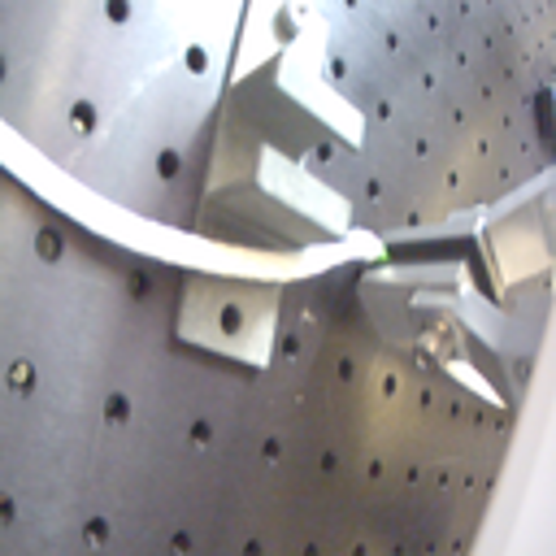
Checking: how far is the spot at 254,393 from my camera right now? Its depth is about 0.128m.
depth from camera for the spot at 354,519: Around 0.153m.
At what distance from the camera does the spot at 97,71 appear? Maybe 0.100m.
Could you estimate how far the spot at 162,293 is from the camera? Maybe 0.111m.
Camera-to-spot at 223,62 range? The depth is 0.121m.
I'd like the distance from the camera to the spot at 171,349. The camera is 0.113m from the spot at 171,349.
